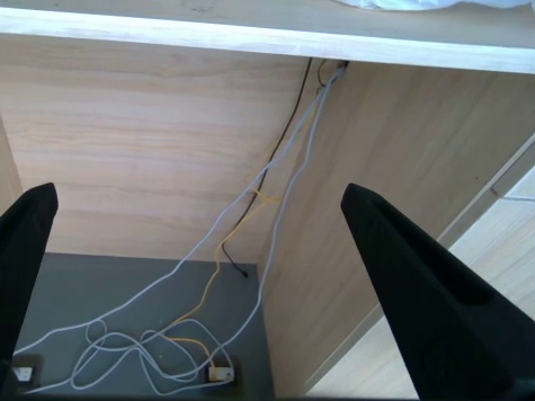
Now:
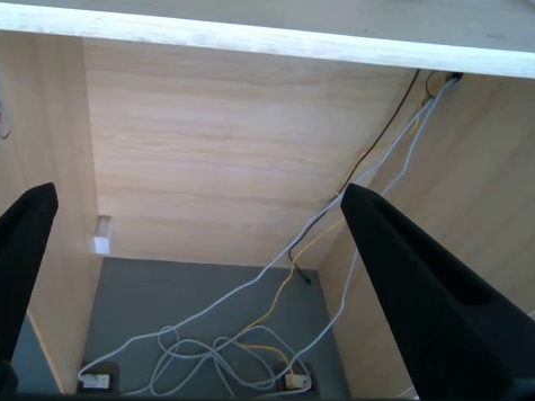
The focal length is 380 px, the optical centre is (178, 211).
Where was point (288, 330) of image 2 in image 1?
[219, 324]
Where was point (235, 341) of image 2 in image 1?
[163, 335]
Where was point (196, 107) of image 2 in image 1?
[101, 99]
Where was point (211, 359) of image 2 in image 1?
[135, 352]
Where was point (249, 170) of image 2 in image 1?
[166, 163]
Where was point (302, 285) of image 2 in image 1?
[239, 279]
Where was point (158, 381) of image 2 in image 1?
[80, 374]
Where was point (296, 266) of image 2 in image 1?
[231, 260]
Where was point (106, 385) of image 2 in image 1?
[28, 378]
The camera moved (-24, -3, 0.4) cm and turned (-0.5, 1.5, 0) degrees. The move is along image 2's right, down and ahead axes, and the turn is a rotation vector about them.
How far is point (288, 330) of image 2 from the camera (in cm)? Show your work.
Same point in image 1: (219, 324)
Lens distortion: small
With the camera's turn undone = (219, 324) rotated by (0.5, -1.5, 0) degrees = (209, 320)
Parallax in x = 209 - 288 = -79 px
Pixels from centre = 209 - 178 = 31 px
Depth = (focal length × move right - pixels from centre × move ahead) / parallax = (380 × (-24) - 31 × 0.4) / (-79) = (-9120 - 12.4) / (-79) = -9132.4 / (-79) = 115.6 cm
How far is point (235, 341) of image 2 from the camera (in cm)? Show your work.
Same point in image 1: (163, 335)
Lens distortion: small
With the camera's turn undone = (163, 335) rotated by (0.5, -1.5, 0) degrees = (153, 332)
Parallax in x = 153 - 235 = -82 px
Pixels from centre = 153 - 178 = -25 px
Depth = (focal length × move right - pixels from centre × move ahead) / parallax = (380 × (-24) - (-25) × 0.4) / (-82) = (-9120 - (-10)) / (-82) = -9110 / (-82) = 111.1 cm
